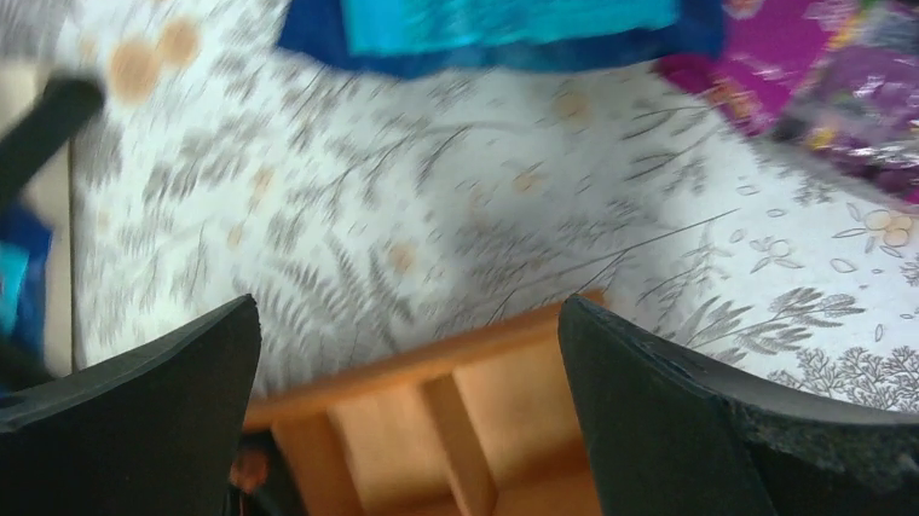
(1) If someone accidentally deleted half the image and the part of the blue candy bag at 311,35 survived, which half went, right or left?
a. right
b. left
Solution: a
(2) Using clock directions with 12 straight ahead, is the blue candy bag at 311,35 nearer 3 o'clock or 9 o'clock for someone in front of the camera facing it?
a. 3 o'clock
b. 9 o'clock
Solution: a
